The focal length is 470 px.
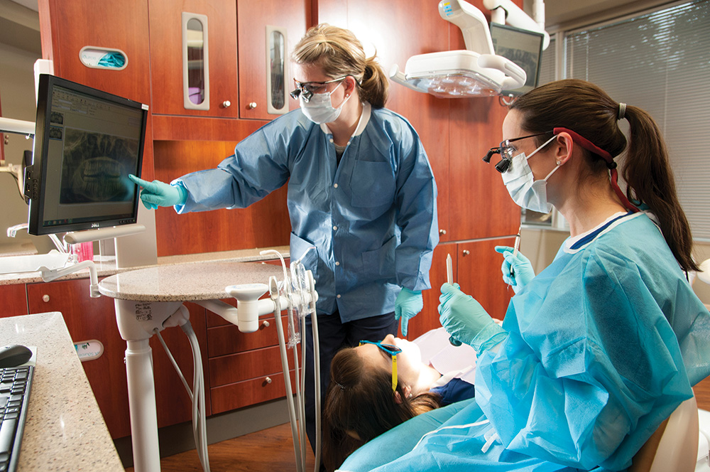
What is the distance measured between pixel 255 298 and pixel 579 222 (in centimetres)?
78

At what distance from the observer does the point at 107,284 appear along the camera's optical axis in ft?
4.17

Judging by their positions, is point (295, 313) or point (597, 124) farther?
point (295, 313)

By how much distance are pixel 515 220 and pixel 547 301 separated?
2.51m

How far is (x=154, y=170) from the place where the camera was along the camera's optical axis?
7.27 feet

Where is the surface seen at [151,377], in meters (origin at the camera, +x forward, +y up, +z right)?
(1.41, -0.42, -0.61)

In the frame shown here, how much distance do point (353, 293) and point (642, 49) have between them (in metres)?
3.47

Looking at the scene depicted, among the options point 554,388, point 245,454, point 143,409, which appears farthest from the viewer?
point 245,454

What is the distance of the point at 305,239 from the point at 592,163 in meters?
1.06

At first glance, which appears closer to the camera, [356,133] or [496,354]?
[496,354]

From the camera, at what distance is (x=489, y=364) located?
99 cm

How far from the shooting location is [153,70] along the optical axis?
2.07 metres

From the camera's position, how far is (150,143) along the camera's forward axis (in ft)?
6.86

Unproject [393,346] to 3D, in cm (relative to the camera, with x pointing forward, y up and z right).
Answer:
(149, -35, 12)

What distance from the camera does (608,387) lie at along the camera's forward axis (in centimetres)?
82

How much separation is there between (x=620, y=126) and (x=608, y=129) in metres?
0.06

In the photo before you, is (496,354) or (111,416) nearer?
(496,354)

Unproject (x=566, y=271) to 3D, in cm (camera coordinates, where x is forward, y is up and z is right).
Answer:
(92, -7, 41)

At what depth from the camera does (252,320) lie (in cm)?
119

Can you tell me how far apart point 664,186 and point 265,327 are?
5.79 feet

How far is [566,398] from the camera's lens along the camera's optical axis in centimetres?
84

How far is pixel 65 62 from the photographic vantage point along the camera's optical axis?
190 centimetres

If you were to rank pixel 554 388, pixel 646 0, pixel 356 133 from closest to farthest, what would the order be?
pixel 554 388, pixel 356 133, pixel 646 0
